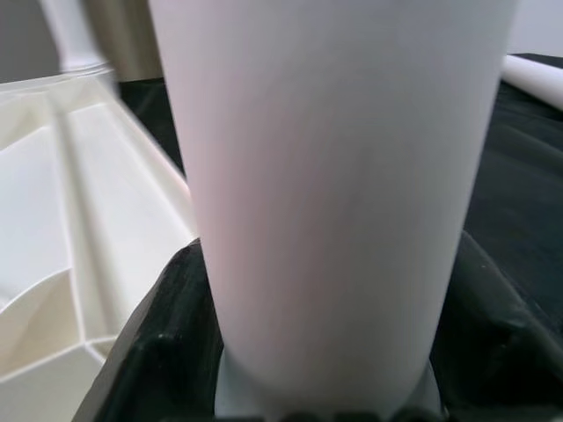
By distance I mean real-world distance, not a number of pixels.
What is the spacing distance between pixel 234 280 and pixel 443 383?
0.138 ft

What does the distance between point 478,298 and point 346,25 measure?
1.87 inches

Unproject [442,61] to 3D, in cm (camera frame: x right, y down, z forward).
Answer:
(1.9, -1.7, 4.1)

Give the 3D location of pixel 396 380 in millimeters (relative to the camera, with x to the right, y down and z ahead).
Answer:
(19, 29, 58)

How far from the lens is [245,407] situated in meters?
0.06

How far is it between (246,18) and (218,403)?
0.214 feet

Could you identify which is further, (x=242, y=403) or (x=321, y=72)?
(x=242, y=403)

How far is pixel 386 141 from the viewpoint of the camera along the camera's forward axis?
4.5cm

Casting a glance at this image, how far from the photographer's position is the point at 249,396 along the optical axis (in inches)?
2.47

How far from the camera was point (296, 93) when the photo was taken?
43 millimetres

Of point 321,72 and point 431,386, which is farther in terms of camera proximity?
point 431,386

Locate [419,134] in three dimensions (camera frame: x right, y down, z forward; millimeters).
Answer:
(17, -9, 45)

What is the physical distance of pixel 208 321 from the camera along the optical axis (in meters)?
0.06

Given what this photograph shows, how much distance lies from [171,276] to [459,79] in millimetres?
57

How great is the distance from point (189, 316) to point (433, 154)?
4.6 cm

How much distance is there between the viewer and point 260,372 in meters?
0.06

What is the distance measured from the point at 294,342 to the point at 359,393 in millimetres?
15

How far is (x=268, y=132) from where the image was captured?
0.149ft

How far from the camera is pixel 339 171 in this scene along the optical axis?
0.153ft

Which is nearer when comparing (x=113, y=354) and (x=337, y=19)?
(x=337, y=19)

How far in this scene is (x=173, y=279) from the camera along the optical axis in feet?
0.22
